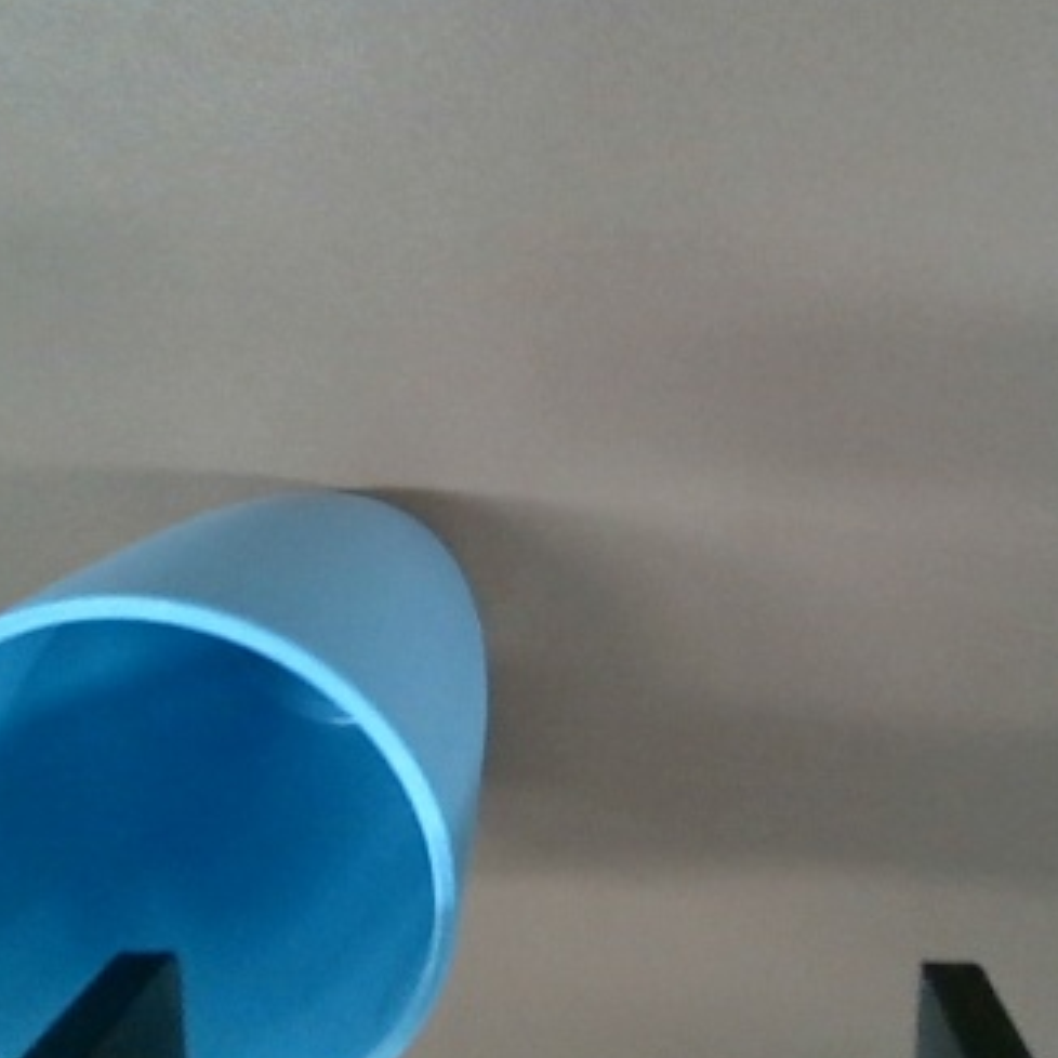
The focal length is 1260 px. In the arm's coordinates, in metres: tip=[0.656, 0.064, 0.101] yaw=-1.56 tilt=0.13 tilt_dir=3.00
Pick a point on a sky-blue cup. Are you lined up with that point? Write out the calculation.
Sky-blue cup: pixel (206, 754)
Going straight down, the gripper lands at: (596, 703)
Error right in the picture ~ -0.073 m
Error up in the picture ~ 0.001 m
Picture right, in the arm's axes = (cos(yaw), sin(yaw)) = (cos(-1.56), sin(-1.56)) = (0.011, -1.000)
Picture up, in the arm's axes = (-sin(yaw), cos(yaw)) = (1.000, 0.011)
Move = error right * picture right + error up * picture up = -0.073 * (0.011, -1.000) + 0.001 * (1.000, 0.011) = (0.000, 0.073) m
New position = tip + move = (0.656, 0.064) + (0.000, 0.073) = (0.656, 0.137) m
Distance to move = sqrt(0.000**2 + 0.073**2) = 0.073 m
Lined up (within 0.02 m)? 0.073 >= 0.02, so no
